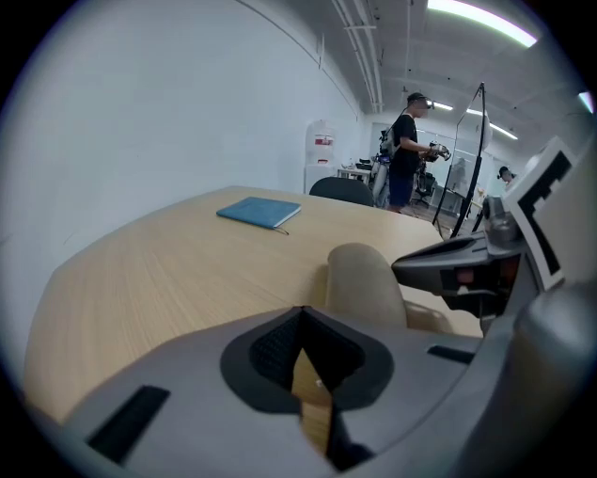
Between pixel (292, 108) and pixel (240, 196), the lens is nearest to pixel (240, 196).
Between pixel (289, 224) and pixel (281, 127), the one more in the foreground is pixel (289, 224).
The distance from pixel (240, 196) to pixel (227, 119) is 46 cm.
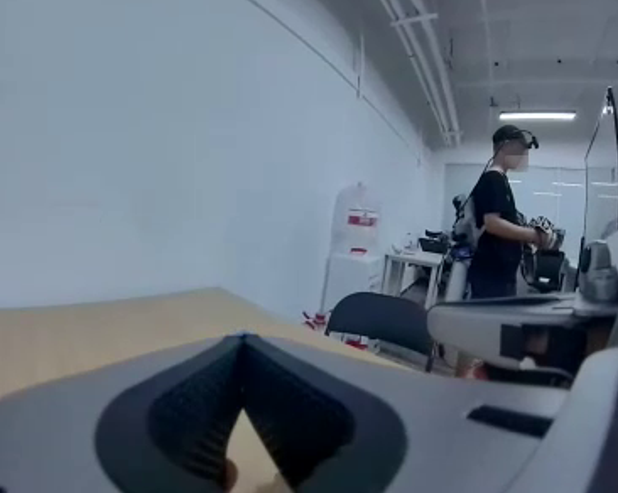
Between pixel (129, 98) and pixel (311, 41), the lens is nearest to pixel (129, 98).
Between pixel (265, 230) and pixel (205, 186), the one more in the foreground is pixel (205, 186).
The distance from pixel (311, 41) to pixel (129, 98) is 107 cm.
